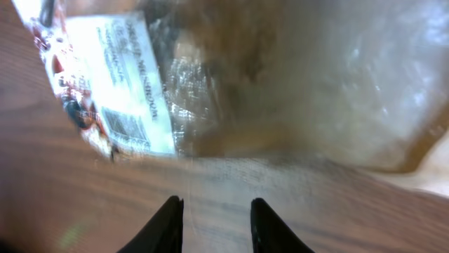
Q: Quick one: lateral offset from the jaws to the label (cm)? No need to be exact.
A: 3 to the left
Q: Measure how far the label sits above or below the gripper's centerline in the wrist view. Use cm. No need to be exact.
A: 7 up
